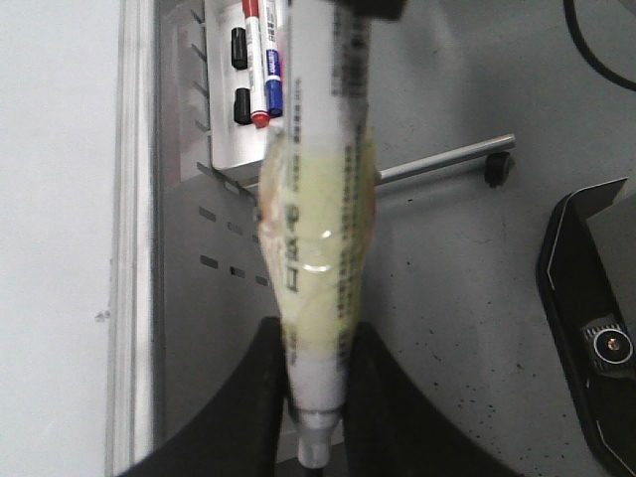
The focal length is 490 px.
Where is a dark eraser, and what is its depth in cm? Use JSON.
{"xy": [239, 44], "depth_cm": 47.3}
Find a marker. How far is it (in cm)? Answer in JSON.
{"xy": [259, 114], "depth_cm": 43.8}
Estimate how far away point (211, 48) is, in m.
0.478
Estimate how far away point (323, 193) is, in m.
0.091
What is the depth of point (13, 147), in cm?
23.8
